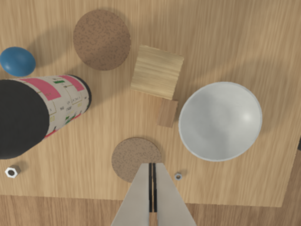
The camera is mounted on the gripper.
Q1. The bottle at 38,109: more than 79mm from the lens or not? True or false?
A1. True

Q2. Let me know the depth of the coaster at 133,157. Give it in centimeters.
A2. The depth is 32.1cm.

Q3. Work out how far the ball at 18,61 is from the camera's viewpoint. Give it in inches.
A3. Around 9.7in.

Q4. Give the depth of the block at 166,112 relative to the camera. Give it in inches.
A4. Maybe 11.1in.

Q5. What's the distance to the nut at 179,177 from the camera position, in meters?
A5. It's 0.332m away.

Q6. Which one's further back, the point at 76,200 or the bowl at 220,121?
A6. Probably the point at 76,200.

